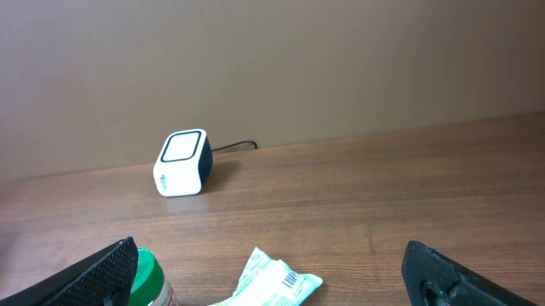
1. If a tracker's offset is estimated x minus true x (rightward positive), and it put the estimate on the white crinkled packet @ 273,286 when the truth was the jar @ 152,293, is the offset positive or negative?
Positive.
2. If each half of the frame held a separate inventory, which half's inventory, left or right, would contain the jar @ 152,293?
Left.
